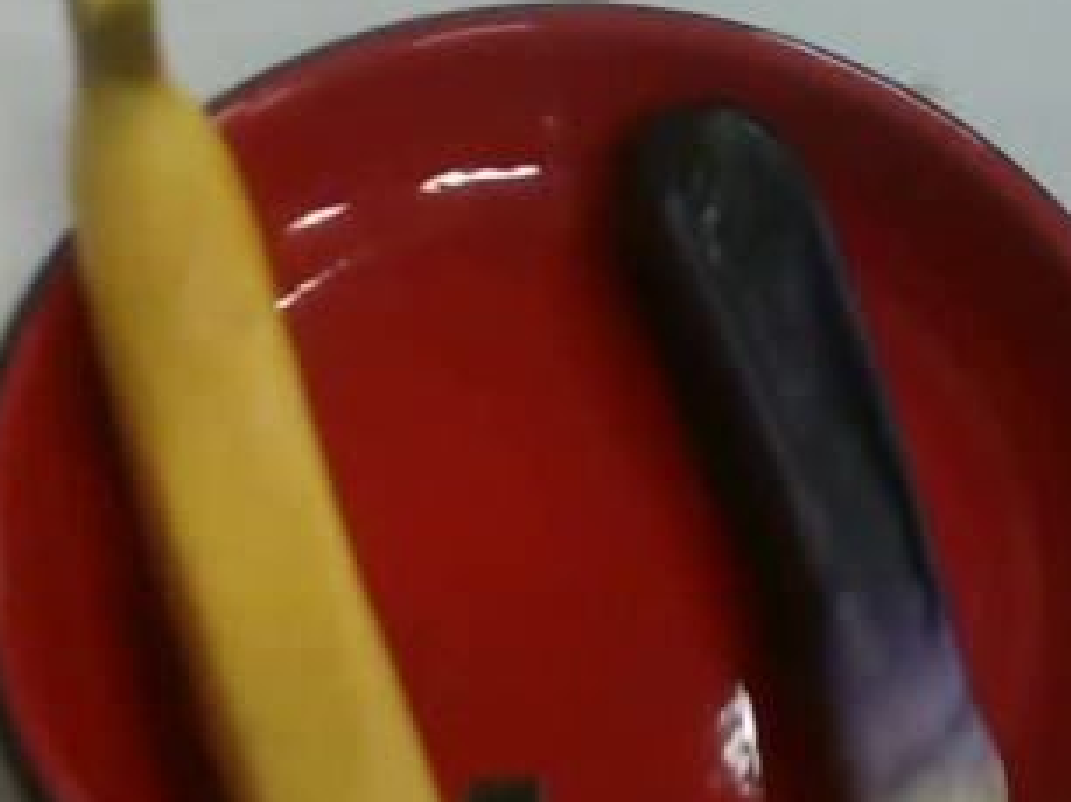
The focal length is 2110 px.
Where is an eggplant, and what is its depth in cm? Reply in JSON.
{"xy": [817, 513], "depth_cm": 42.1}
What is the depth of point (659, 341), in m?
0.462
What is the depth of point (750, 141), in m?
0.461
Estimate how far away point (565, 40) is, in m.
0.471
